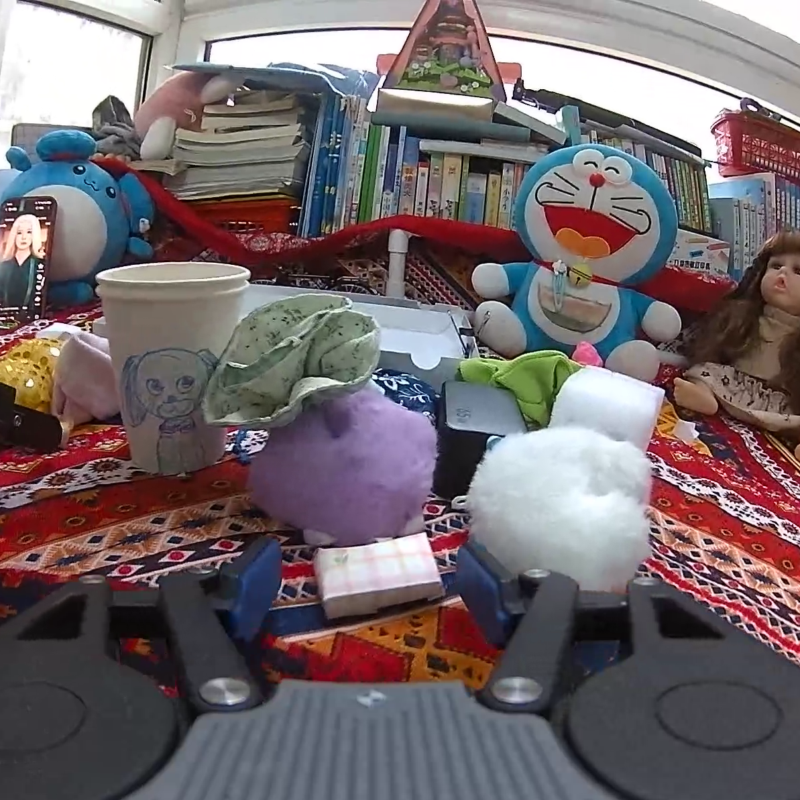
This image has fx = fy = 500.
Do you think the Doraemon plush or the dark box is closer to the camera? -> the dark box
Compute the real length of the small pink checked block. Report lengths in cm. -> 4.2 centimetres
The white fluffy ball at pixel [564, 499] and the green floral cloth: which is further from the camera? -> the green floral cloth
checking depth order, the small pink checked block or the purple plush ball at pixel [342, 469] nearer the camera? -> the small pink checked block
